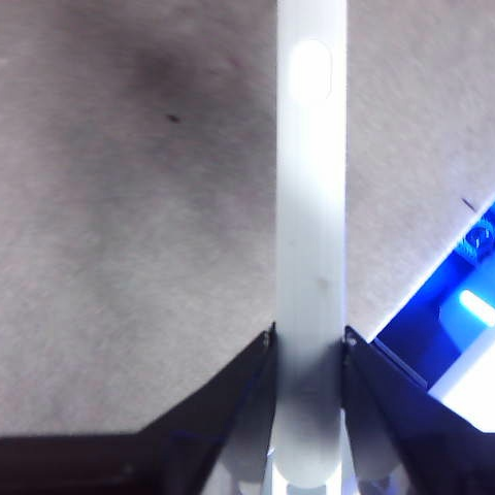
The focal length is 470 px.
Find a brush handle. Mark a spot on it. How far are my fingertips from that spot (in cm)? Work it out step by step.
Where the fingertips would meet: pixel (308, 342), depth: about 13.3 cm
Brush handle: pixel (311, 206), depth: about 11.5 cm
Ahead = object depth - fingertip depth = 11.5 - 13.3 = -1.8 cm
Right of the fingertips: about 0.1 cm
Down from the fingertips: about -3.7 cm
Distance = sqrt(ahead^2 + right^2 + down^2) = sqrt((-1.8)^2 + 0.1^2 + (-3.7)^2) = 4.1 cm
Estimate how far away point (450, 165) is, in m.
0.239
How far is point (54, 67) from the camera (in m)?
0.244
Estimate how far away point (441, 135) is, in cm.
23.8
